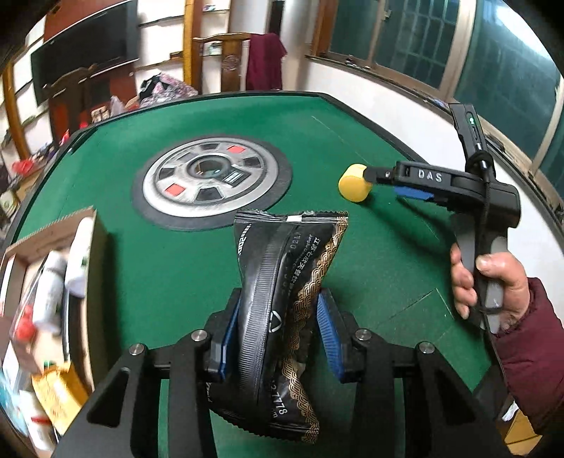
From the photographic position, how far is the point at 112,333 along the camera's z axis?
12.9cm

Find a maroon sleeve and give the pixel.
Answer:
(533, 355)

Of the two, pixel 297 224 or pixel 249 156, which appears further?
pixel 249 156

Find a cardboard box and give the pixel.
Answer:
(42, 254)

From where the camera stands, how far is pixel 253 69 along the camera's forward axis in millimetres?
921

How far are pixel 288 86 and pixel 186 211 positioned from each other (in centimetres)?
197.4

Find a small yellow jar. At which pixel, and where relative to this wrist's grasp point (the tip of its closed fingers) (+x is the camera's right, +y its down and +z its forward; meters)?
(355,183), offset (0.089, -0.099, 0.113)

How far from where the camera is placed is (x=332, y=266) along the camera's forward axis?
0.660 ft

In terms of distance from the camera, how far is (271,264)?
3.75 inches

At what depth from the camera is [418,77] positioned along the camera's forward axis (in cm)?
87.2

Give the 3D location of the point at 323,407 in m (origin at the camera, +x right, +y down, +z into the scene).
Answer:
(0.031, 0.124, 0.120)

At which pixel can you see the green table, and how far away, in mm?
[176, 247], 196 mm

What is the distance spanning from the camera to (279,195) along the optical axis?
25.7 cm

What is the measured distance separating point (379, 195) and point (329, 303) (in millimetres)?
241

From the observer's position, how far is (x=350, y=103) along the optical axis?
4.266 feet

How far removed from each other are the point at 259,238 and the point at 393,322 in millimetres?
151

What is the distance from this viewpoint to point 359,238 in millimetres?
228

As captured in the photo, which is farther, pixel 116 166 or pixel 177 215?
pixel 116 166

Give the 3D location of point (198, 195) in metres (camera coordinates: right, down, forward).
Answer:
(-0.098, -0.050, 0.242)

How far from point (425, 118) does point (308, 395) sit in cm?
126.4

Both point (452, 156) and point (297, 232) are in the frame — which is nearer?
point (297, 232)
